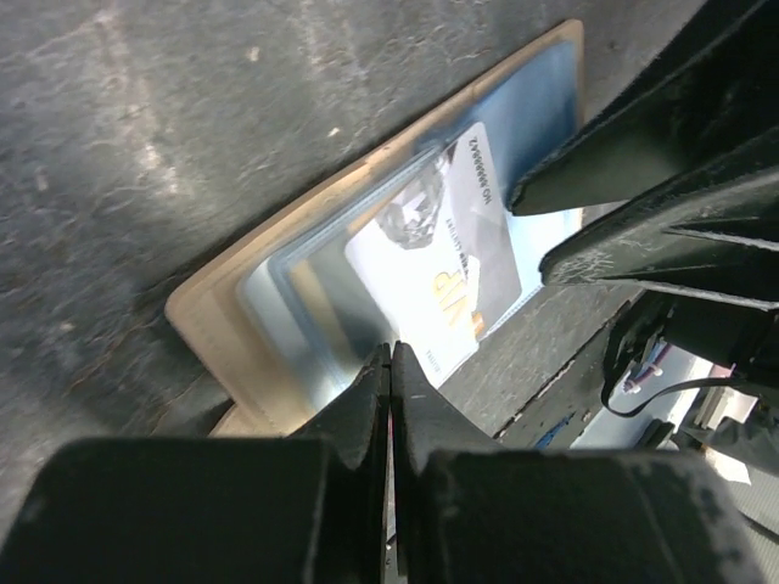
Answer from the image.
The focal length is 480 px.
how far ahead of the gripper tips is the card at <433, 262> along its axis
Reply in plain English. Estimated 2.2 centimeters.
How much do the fingers need to go left or right to get in line with the card at <433, 262>? Reply in plain English. Maybe 1.4 centimeters to the right.
